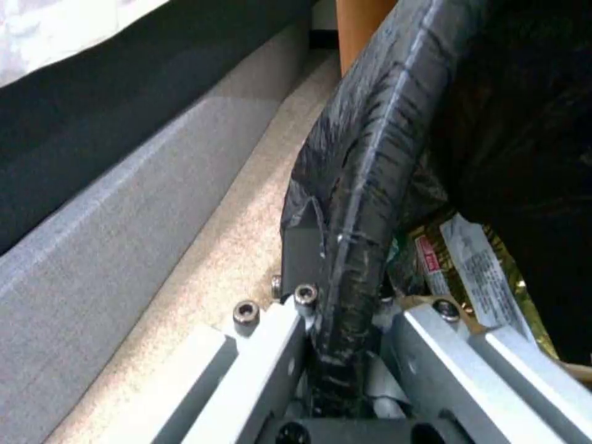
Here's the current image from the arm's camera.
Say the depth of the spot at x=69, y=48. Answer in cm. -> 34.1
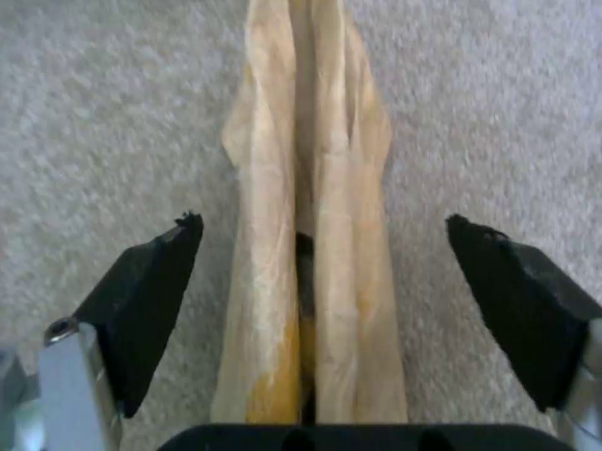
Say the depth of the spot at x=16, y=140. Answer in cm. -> 14.6
